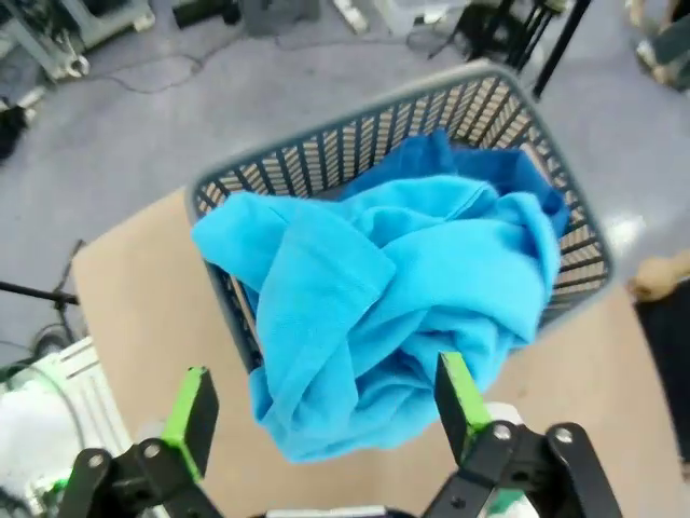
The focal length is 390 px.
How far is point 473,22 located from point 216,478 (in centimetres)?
187.1

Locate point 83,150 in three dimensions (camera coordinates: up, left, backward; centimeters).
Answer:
(52.4, 113.5, -138.3)

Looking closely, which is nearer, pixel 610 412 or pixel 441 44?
pixel 610 412

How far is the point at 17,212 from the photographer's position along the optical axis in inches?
52.81

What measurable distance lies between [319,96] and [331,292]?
54.44 inches

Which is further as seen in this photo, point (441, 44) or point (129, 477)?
point (441, 44)

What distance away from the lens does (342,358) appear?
201 mm

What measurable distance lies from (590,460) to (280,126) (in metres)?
1.462

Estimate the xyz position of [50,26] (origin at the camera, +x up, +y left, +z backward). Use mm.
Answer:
(1137, 1370, -1170)

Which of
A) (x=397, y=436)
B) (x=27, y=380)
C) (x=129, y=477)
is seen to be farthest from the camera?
(x=27, y=380)

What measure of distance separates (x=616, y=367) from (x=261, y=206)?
16.89 inches

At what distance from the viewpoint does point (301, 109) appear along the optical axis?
54.98 inches

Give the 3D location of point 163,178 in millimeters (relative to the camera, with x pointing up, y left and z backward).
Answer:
(350, 687, -1352)

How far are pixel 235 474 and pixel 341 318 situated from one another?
0.271 metres

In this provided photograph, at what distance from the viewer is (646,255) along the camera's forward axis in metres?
1.310

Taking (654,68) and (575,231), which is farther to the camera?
(654,68)

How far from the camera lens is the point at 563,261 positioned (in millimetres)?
338

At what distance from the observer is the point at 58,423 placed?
1.519ft

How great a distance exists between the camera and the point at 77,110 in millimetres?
1424

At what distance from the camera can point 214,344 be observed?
387mm

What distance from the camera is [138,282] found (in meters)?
0.397

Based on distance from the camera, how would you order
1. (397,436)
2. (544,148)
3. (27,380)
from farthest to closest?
1. (27,380)
2. (544,148)
3. (397,436)

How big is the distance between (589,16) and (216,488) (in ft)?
8.272
